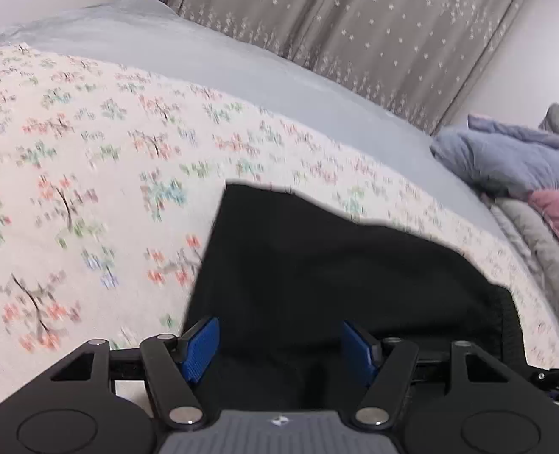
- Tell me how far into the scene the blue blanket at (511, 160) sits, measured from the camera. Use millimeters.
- 738 millimeters
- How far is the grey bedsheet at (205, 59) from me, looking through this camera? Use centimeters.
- 59.8 centimeters
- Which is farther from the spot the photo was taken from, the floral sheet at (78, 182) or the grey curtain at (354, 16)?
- The grey curtain
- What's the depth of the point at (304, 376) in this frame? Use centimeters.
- 15.3 centimeters
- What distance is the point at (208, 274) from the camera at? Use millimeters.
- 189 millimeters
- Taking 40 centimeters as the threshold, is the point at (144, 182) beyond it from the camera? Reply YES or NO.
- NO
